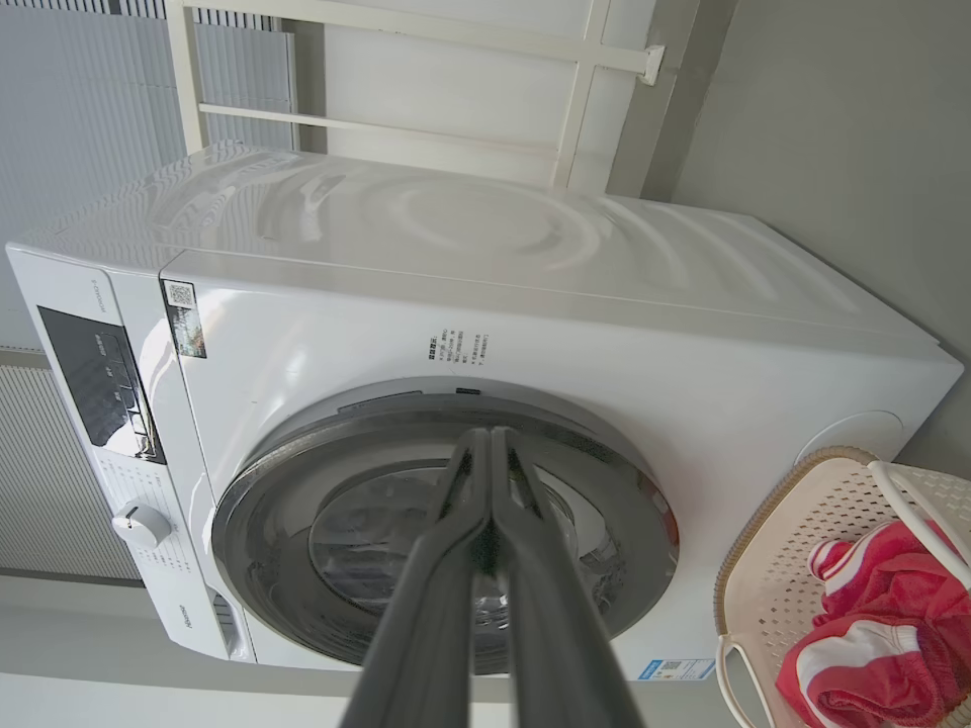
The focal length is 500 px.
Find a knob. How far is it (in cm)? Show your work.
Position in the image: (141, 526)
Edge pixels: (123, 507), (159, 543)
Span in pixels = sqrt((159 - 123)^2 + (543 - 507)^2) = 51 px
True span: about 5.5 cm
Distance = focal length * true span / span in pixels = 500 * 5.5 / 51 = 53.9 cm
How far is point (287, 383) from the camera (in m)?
0.437
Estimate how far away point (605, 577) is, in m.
0.553
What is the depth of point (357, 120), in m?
1.212
